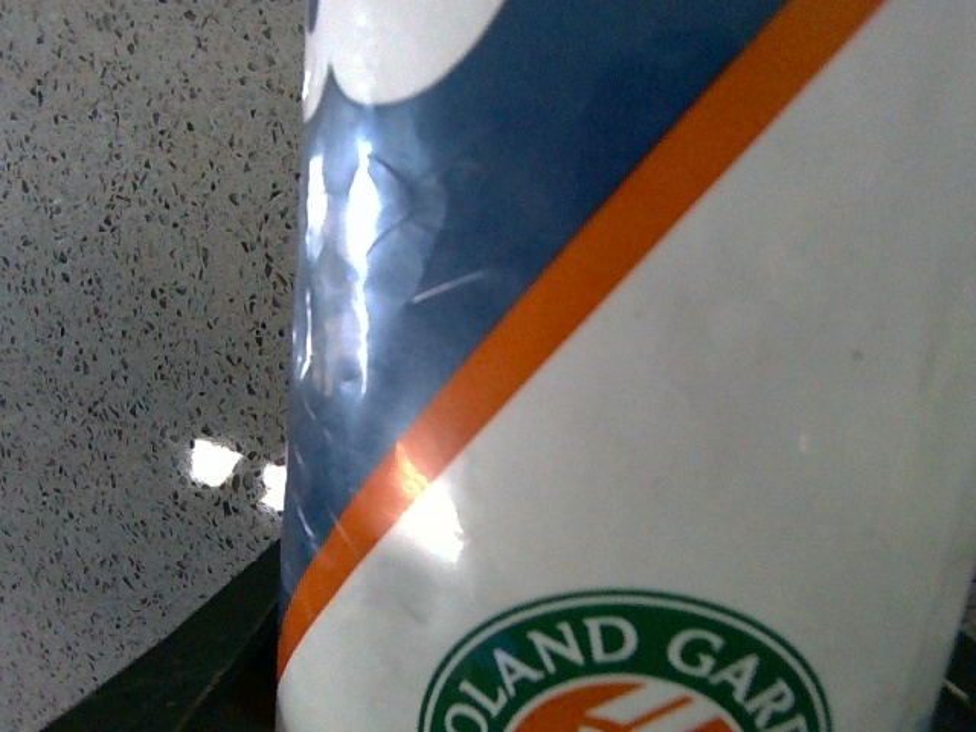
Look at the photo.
How far do the fingertips need to slide left or right to match up with the label @ 607,662? Report lengths in cm. Count left as positive.
-0.3
